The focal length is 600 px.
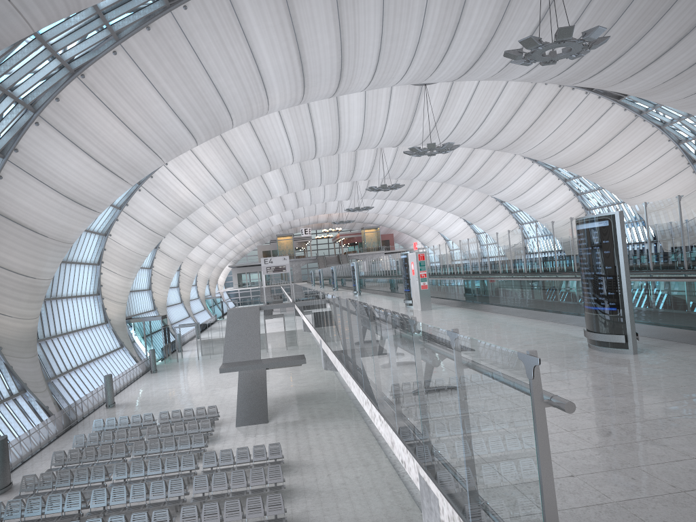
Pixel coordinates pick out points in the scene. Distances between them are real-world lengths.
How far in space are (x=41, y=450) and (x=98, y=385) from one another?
12.2 meters

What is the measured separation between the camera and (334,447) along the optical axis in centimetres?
2216

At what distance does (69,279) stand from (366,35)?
24.9m

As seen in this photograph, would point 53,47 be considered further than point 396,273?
No

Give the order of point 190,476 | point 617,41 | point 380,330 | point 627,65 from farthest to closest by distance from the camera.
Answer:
point 627,65 > point 617,41 > point 190,476 > point 380,330

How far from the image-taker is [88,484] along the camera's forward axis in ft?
63.2

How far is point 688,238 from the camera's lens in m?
10.4

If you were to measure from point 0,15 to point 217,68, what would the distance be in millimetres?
13579

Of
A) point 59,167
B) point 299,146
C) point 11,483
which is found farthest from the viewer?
point 299,146

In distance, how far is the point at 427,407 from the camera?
155 inches

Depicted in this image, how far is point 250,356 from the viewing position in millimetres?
26927

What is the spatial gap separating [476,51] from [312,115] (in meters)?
15.9

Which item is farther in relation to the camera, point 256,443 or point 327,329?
point 256,443

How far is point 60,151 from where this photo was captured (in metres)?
25.9

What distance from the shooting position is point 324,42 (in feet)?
90.6

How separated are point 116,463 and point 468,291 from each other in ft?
41.5

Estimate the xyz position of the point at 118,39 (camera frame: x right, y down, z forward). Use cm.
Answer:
(-888, -859, 2334)

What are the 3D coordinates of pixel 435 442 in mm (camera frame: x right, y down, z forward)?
(555, 1155, 3830)

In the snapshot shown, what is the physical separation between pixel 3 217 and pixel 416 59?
68.7ft

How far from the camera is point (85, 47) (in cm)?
2253

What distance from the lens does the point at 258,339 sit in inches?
1120

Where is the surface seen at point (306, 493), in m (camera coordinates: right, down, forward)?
(-1.23, 6.86, 17.76)

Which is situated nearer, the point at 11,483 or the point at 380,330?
the point at 380,330
